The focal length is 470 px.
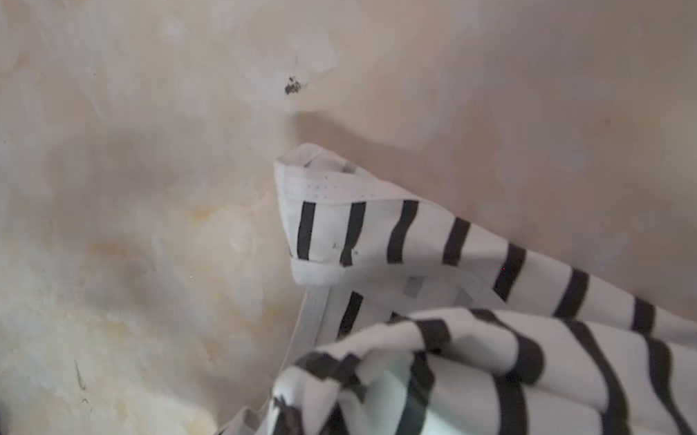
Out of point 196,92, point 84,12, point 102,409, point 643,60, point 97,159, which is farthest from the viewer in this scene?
point 102,409

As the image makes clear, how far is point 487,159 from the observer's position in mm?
155

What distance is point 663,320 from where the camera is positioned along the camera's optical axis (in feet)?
0.460

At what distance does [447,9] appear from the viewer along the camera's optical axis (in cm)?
14.7

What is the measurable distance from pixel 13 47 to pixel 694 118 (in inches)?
14.27

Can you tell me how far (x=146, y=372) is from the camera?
296mm

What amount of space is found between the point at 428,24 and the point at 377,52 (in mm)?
20

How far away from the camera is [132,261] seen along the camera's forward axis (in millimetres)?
275

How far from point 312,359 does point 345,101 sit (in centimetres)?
10.0

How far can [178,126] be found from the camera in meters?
0.223

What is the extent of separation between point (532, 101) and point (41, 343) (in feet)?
1.312

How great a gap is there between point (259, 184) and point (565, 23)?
0.132 m

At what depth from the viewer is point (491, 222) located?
0.160 metres

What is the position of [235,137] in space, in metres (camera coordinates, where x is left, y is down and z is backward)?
(0.052, -0.035, -0.207)

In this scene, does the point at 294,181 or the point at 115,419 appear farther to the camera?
the point at 115,419

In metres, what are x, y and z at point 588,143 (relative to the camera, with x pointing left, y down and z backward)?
(-0.069, -0.021, -0.139)

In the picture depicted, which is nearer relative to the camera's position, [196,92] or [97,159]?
[196,92]

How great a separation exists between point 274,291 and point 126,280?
0.119 m

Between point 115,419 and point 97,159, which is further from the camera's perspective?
point 115,419

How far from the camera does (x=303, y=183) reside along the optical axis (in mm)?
175

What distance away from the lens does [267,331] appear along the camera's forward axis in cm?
22.9

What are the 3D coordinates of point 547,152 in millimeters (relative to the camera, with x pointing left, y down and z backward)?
(-60, -19, -145)

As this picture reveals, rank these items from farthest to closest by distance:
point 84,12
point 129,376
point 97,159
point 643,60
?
point 129,376
point 97,159
point 84,12
point 643,60
